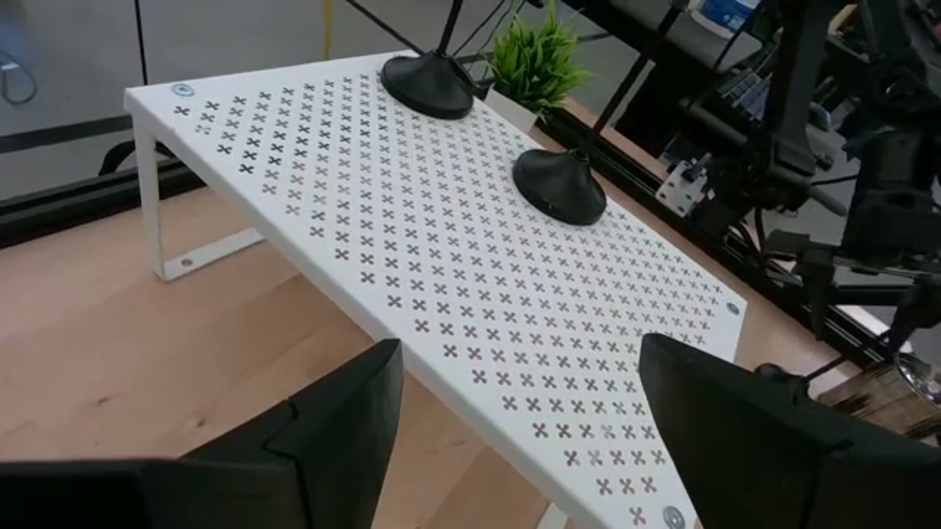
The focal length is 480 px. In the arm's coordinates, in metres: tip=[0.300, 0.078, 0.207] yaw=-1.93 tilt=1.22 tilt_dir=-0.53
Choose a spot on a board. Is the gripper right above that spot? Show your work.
Board: at (443, 250)
Where the gripper would land: (408, 483)
Gap right in the image ~ 0.004 m
Gap up in the image ~ 0.115 m
Image right, in the arm's axes = (cos(yaw), sin(yaw)) = (cos(-1.93), sin(-1.93)) = (-0.352, -0.936)
Image up, in the arm's axes = (-sin(yaw), cos(yaw)) = (0.936, -0.352)
Move = gap right * image right + gap up * image up = 0.004 * (-0.352, -0.936) + 0.115 * (0.936, -0.352) = (0.106, -0.044) m
Target = tip + move = (0.300, 0.078) + (0.106, -0.044) = (0.406, 0.034) m
Length of the move = sqrt(0.106**2 + (-0.044)**2) = 0.115 m
Lined up (within 0.02 m)? 0.115 >= 0.02, so no
